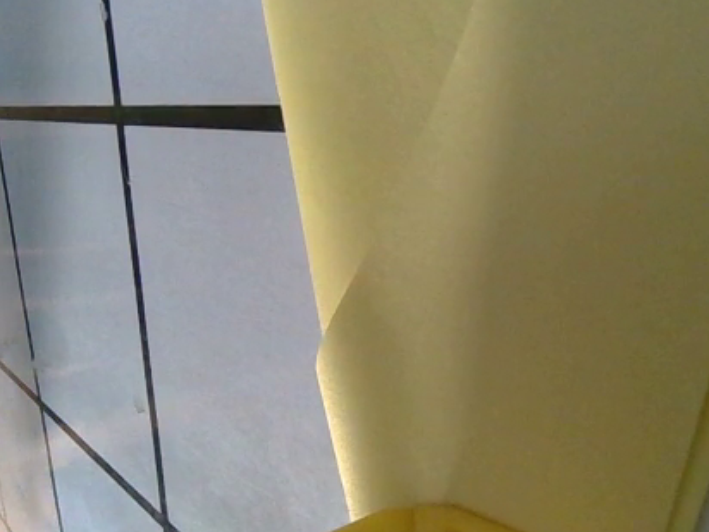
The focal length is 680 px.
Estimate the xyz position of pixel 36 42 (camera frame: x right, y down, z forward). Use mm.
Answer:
(-81, -57, 180)

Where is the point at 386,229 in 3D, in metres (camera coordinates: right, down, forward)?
(0.004, -0.004, 0.085)

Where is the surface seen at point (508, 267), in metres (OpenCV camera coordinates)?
(0.016, 0.000, 0.072)

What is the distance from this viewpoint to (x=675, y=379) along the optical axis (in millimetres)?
60

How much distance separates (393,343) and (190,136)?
0.063m

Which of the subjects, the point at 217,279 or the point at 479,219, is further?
the point at 217,279

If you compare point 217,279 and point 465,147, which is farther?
point 217,279

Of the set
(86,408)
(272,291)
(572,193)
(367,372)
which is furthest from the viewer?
(86,408)

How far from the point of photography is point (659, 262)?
59 mm

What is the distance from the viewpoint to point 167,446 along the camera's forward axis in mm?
162

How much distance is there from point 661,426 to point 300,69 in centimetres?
6.4

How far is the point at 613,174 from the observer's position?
6.1cm

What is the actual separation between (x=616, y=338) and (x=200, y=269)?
0.088m

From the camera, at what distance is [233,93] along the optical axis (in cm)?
11.2

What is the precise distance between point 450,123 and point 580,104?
16mm

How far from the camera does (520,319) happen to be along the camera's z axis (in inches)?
2.83

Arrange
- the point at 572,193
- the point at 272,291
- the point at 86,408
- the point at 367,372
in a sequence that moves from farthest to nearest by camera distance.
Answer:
the point at 86,408, the point at 272,291, the point at 367,372, the point at 572,193

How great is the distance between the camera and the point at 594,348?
0.066 metres

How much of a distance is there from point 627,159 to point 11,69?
191 millimetres

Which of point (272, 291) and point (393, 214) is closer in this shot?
point (393, 214)

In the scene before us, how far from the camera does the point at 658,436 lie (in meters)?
0.063

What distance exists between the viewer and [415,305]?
0.082m
